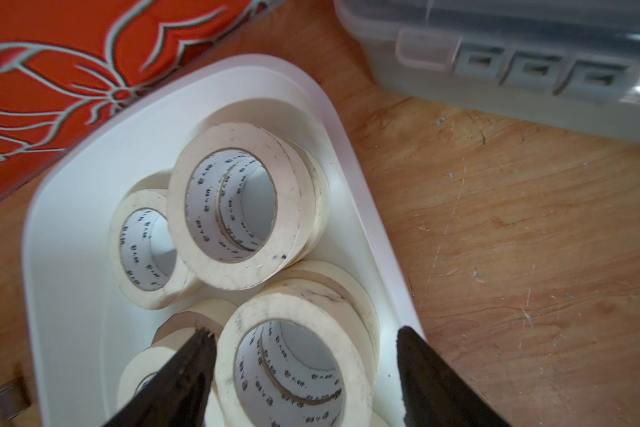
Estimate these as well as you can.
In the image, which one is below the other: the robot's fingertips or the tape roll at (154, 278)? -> The robot's fingertips.
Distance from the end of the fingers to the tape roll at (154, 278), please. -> Roughly 25.0 cm.
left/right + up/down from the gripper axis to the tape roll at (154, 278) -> 16.9 cm left, 11.0 cm down.
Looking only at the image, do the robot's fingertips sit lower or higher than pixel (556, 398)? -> Higher.
